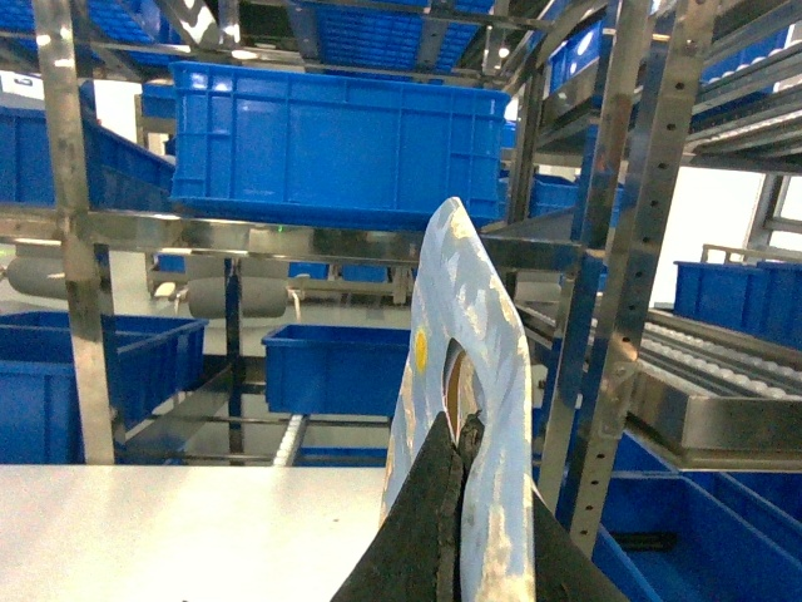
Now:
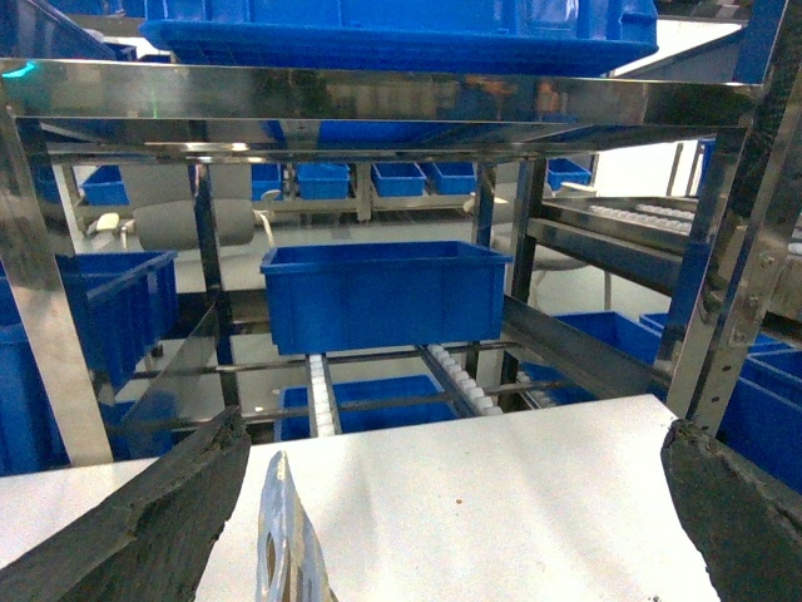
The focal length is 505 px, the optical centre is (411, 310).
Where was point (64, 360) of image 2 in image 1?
[95, 390]
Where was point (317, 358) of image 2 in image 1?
[298, 417]
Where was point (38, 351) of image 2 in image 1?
[80, 383]
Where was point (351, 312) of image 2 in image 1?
[329, 383]
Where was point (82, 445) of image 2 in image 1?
[95, 450]
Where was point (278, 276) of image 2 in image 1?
[275, 348]
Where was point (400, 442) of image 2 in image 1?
[315, 478]
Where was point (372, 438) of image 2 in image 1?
[295, 471]
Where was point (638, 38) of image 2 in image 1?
[485, 213]
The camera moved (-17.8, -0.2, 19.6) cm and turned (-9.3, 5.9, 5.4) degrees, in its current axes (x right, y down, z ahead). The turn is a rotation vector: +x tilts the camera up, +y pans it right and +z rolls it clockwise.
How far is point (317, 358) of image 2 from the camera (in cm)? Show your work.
In image 1: (298, 417)
Lens distortion: small
Corrected for the turn = (298, 417) rotated by (9.3, -5.9, -5.4) degrees = (252, 348)
Shift in x = 252 - 317 = -65 px
Pixels from centre = 252 - 411 = -159 px
Depth = (focal length * move right - pixels from centre * move ahead) / shift = (505 * (-17.8) - (-159) * 19.6) / (-65) = (-8989 - (-3116.4)) / (-65) = -5872.6 / (-65) = 90.3 cm
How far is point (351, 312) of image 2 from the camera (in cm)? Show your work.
In image 1: (329, 383)
Lens distortion: small
Corrected for the turn = (329, 383) rotated by (9.3, -5.9, -5.4) degrees = (279, 311)
Shift in x = 279 - 351 = -72 px
Pixels from centre = 279 - 411 = -132 px
Depth = (focal length * move right - pixels from centre * move ahead) / shift = (505 * (-17.8) - (-132) * 19.6) / (-72) = (-8989 - (-2587.2)) / (-72) = -6401.8 / (-72) = 88.9 cm
